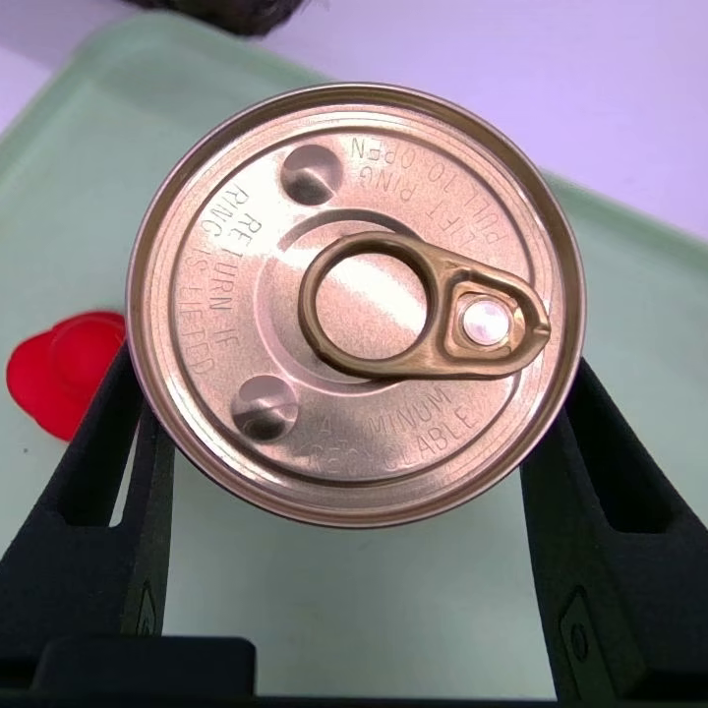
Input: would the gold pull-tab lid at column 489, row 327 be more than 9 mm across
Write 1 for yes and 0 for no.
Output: 1
